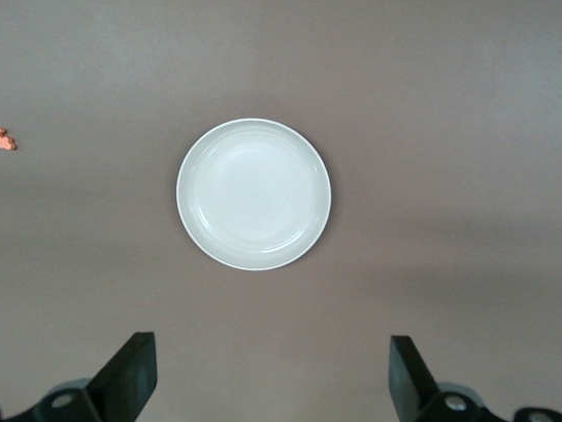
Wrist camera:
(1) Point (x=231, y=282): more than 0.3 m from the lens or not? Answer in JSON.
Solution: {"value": true}
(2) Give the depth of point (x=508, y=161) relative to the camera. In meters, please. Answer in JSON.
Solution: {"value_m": 0.499}
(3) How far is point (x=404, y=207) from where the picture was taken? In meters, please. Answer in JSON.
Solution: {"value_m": 0.524}
